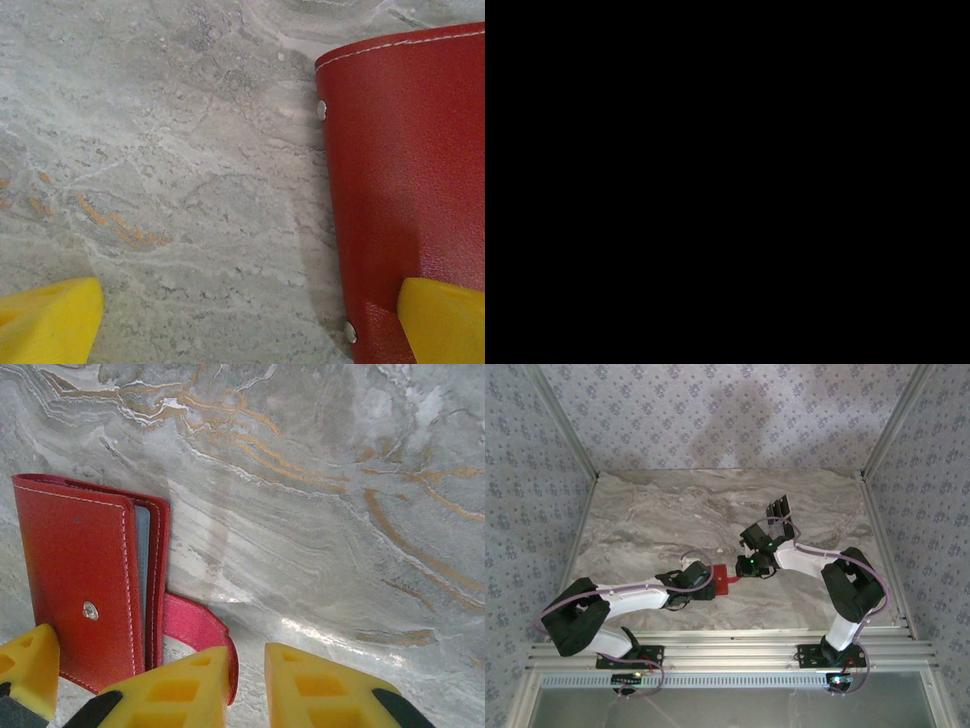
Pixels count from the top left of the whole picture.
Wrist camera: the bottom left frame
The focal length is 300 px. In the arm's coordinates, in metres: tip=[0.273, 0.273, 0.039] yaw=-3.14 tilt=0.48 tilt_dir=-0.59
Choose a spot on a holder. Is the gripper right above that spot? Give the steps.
Holder: at (76, 576)
Going straight down, the gripper lands at: (271, 626)
Offset right in the picture ≈ -0.078 m
Offset up in the picture ≈ 0.018 m
Picture right, in the arm's axes = (cos(yaw), sin(yaw)) = (cos(-3.14), sin(-3.14)) = (-1.000, -0.002)
Picture up, in the arm's axes = (-sin(yaw), cos(yaw)) = (0.002, -1.000)
Move = offset right · picture right + offset up · picture up = -0.078 · (-1.000, -0.002) + 0.018 · (0.002, -1.000) = (0.078, -0.018) m
Target = tip + move = (0.273, 0.273) + (0.078, -0.018) = (0.351, 0.255) m
Distance to move = √(0.078² + (-0.018)²) = 0.080 m
Lined up (within 0.02 m)? 0.080 ≥ 0.02, so no
